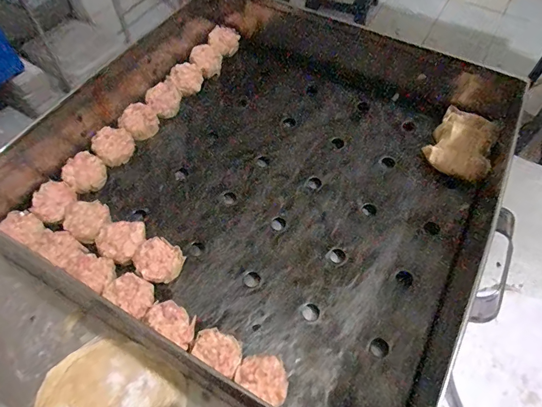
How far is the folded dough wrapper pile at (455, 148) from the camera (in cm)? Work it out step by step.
Edges: (422, 147), (487, 173)
Real size ~ 8.0 cm
Size in the image = sqrt((487 - 422)**2 + (173 - 147)**2) = 70 px
Focal length ~ 370 px
Distance = focal length * real size / size in the image = 370 * 8.0 / 70 = 42.3 cm
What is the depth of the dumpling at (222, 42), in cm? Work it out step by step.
Edges: (212, 29), (238, 50)
Real size ~ 4.6 cm
Size in the image = sqrt((238 - 212)**2 + (50 - 29)**2) = 33 px
Distance = focal length * real size / size in the image = 370 * 4.6 / 33 = 51.6 cm
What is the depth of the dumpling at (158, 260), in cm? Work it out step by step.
Edges: (137, 248), (180, 273)
Real size ~ 4.5 cm
Size in the image = sqrt((180 - 137)**2 + (273 - 248)**2) = 50 px
Distance = focal length * real size / size in the image = 370 * 4.5 / 50 = 33.3 cm
